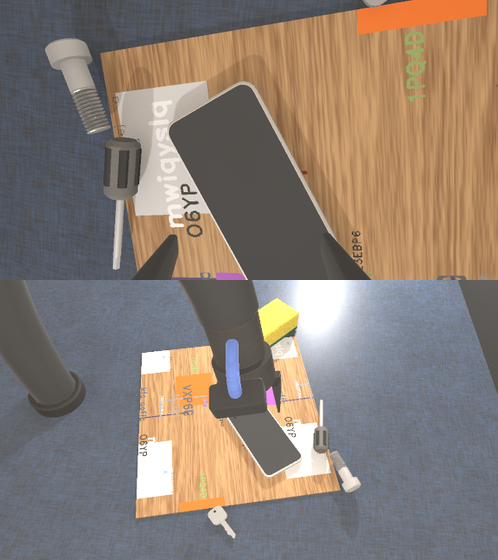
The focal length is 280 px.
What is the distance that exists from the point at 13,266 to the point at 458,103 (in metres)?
0.365

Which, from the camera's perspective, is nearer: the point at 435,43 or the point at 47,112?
the point at 435,43

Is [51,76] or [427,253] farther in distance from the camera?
[51,76]

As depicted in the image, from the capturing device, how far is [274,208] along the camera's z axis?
0.180 m

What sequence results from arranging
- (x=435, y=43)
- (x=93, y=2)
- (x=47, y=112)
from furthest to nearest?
(x=47, y=112), (x=93, y=2), (x=435, y=43)

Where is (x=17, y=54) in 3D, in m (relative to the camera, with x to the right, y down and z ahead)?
(-0.178, -0.066, 0.212)

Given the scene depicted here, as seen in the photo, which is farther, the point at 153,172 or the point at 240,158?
the point at 153,172

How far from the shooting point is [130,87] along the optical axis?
0.196 metres

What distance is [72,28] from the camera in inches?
7.90

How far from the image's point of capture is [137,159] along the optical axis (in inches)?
7.43

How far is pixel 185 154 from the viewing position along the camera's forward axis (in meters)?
0.186

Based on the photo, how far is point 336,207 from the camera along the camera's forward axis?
180 millimetres

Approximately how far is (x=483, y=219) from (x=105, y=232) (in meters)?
0.261

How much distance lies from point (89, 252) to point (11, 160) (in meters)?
0.099

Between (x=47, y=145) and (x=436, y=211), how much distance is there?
282 mm

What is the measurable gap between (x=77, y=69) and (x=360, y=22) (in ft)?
0.594

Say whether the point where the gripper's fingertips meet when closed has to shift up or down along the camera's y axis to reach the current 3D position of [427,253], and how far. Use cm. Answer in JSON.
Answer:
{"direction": "down", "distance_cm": 2.7}

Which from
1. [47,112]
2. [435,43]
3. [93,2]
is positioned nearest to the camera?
[435,43]

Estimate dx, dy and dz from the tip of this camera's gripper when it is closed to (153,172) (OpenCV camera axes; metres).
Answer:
(-0.071, -0.020, 0.084)

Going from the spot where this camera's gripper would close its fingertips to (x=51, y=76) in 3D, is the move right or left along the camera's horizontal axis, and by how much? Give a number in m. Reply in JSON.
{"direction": "left", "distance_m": 0.150}

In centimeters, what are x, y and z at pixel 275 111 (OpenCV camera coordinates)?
(1.7, -1.8, 17.9)

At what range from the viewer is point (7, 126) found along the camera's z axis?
224mm

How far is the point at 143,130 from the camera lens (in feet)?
0.652

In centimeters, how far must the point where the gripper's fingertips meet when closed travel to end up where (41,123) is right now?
20.0

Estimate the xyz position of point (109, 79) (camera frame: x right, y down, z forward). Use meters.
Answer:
(-0.100, -0.043, 0.198)

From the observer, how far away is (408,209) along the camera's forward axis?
0.564ft

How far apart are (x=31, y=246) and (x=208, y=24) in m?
0.238
